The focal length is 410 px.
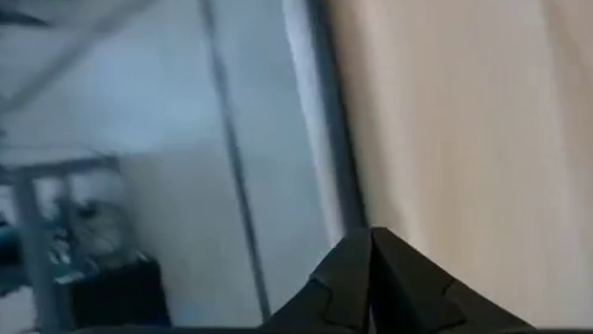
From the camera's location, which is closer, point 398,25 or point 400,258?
point 400,258

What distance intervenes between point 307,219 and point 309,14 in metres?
1.355

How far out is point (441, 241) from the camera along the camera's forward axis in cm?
29.2

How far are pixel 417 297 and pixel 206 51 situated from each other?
2105 millimetres

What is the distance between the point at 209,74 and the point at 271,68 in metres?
0.442

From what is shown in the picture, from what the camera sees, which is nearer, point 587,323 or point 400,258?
point 400,258

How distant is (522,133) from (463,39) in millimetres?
74

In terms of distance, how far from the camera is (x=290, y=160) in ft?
5.561

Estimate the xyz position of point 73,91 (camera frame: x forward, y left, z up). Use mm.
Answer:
(2841, 1446, 491)

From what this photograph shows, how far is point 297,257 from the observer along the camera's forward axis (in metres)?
1.721

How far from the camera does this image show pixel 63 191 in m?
2.813

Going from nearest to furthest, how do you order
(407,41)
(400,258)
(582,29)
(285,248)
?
1. (400,258)
2. (582,29)
3. (407,41)
4. (285,248)

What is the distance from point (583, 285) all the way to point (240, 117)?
1.760m

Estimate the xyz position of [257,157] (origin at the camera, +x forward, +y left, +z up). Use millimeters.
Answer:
(1849, 169, 41)

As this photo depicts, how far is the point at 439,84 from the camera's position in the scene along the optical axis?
11.10 inches

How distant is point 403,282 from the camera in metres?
0.071

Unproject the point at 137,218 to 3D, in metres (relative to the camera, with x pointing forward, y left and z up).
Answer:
(2.662, 0.987, -0.322)

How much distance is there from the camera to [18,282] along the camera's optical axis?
8.493ft

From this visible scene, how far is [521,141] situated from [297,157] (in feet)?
4.669

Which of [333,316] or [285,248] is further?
[285,248]

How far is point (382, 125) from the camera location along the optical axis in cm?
32.0

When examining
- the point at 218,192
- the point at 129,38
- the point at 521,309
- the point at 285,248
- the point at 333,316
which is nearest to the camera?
the point at 333,316

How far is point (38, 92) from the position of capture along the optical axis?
299.7 centimetres
